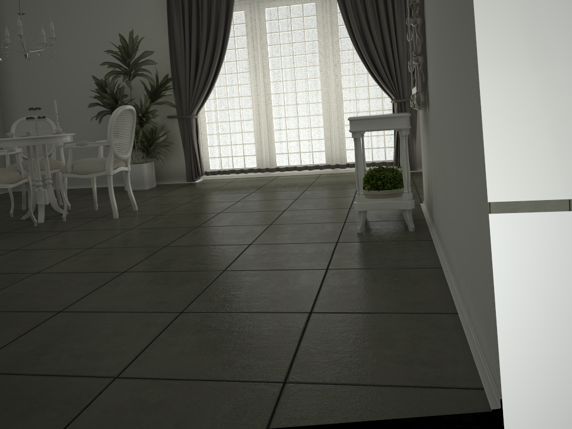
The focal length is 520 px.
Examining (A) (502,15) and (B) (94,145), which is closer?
(A) (502,15)

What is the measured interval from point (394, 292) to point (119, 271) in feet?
5.35

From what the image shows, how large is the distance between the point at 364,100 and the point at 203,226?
338 cm

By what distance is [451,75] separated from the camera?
2.10 m

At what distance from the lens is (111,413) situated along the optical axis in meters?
1.61

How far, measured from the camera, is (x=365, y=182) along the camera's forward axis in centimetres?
381

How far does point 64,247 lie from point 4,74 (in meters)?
5.16

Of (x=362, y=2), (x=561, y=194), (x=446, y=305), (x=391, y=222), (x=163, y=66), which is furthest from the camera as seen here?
(x=163, y=66)

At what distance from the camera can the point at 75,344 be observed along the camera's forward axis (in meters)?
2.13

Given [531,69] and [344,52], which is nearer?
[531,69]

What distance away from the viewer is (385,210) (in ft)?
14.3

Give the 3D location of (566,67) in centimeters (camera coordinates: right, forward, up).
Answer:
(224, 408, 117)

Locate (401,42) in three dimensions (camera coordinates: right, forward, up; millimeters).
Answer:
(1433, 6286, 2128)

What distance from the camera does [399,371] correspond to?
173 cm

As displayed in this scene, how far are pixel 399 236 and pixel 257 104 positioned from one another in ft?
13.2

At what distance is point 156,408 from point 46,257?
2359 millimetres

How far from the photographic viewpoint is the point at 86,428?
155 centimetres

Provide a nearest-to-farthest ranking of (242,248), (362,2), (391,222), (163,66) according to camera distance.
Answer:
1. (242,248)
2. (391,222)
3. (362,2)
4. (163,66)

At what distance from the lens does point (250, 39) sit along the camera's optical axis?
683 centimetres

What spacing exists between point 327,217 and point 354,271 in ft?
4.89

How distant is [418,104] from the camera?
335 cm

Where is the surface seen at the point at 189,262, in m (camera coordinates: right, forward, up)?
(-0.59, 3.22, -0.29)
